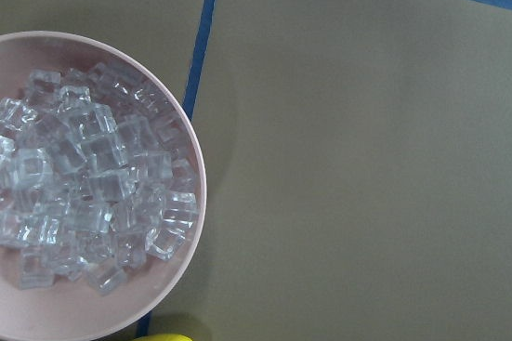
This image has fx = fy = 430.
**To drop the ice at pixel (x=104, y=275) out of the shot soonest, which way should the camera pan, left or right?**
right

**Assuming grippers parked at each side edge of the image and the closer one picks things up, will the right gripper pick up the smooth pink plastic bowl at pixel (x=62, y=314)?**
no

